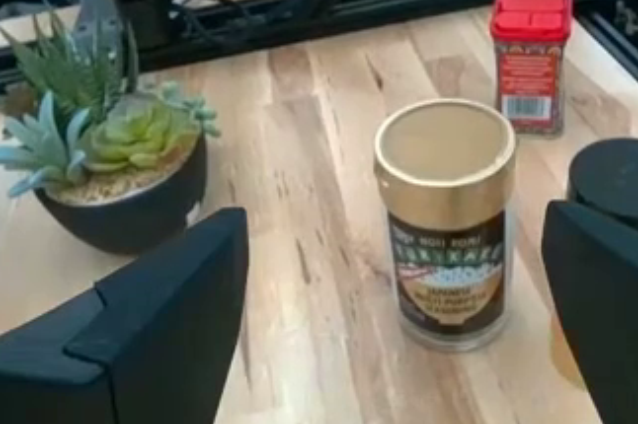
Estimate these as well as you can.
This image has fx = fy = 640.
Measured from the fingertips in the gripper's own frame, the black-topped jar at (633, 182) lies 0.093 m to the right, 0.044 m down and 0.114 m forward.
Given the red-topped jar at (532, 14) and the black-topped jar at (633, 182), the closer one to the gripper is the black-topped jar.
